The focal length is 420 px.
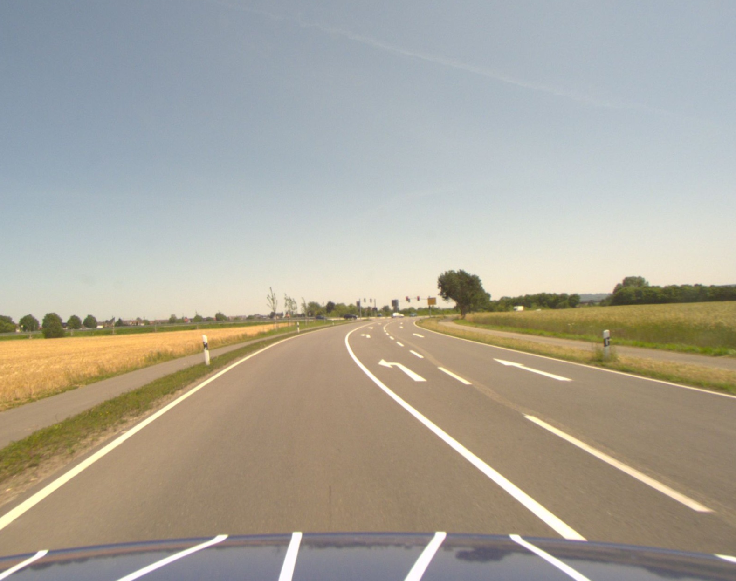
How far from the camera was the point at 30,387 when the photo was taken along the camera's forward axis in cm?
1368

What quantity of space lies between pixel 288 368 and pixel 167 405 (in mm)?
5845

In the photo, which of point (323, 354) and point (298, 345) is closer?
point (323, 354)

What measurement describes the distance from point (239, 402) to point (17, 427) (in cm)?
659

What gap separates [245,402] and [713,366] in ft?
45.7

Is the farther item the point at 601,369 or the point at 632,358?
the point at 632,358

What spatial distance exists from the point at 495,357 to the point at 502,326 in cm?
2533

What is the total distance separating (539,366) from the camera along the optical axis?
45.5 ft

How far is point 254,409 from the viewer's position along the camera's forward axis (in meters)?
7.25

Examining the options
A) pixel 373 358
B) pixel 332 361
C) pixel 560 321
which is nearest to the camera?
pixel 332 361

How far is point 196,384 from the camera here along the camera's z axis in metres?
10.2

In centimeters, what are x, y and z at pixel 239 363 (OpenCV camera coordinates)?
(-469, 261, 1449)

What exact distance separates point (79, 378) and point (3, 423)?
8.15 meters

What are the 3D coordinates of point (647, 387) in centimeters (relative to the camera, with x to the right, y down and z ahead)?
(580, 213, 1012)

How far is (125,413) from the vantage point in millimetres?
6951

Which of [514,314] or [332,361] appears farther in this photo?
[514,314]

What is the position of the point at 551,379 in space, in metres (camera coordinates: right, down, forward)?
(4.33, 2.21, 11.21)

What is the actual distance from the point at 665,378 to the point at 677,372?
5.15 ft

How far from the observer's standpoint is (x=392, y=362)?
48.6ft

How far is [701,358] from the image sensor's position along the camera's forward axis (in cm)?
1654

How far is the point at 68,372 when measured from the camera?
1699cm

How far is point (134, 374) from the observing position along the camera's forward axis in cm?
1858

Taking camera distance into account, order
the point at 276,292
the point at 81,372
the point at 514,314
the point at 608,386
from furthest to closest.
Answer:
the point at 276,292, the point at 514,314, the point at 81,372, the point at 608,386
